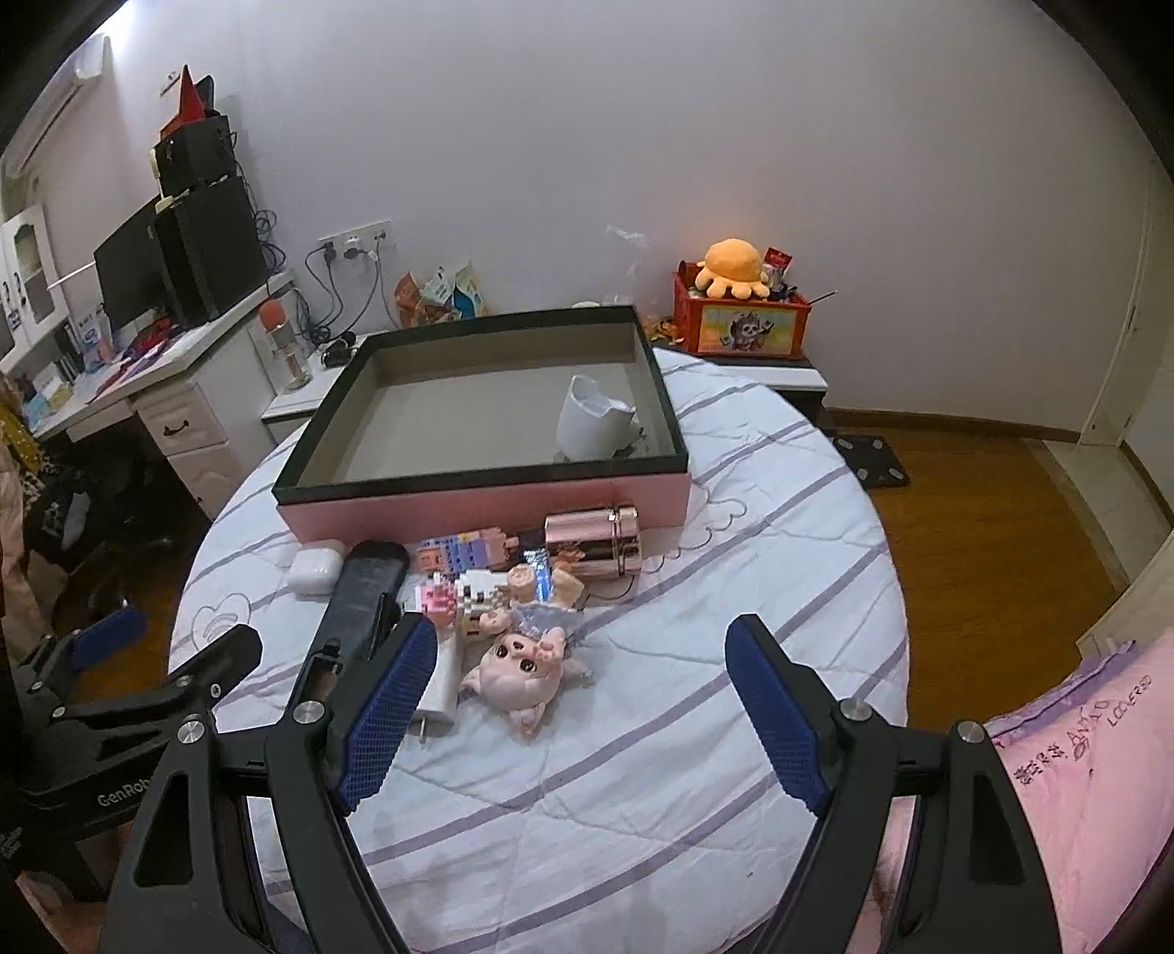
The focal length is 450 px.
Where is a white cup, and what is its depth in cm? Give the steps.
Position in the image: (591, 430)
Edge pixels: (559, 418), (634, 418)
Apparent size = 634 − 559 = 75 px
Physical size ≈ 5.4 cm
Depth = focal length × physical size / apparent size = 450 × 5.4 / 75 = 32.4 cm
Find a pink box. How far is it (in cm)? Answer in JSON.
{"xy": [485, 507], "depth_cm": 27.6}
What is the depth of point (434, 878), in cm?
15.0
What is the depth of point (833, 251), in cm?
102.2
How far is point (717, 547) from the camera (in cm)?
27.9
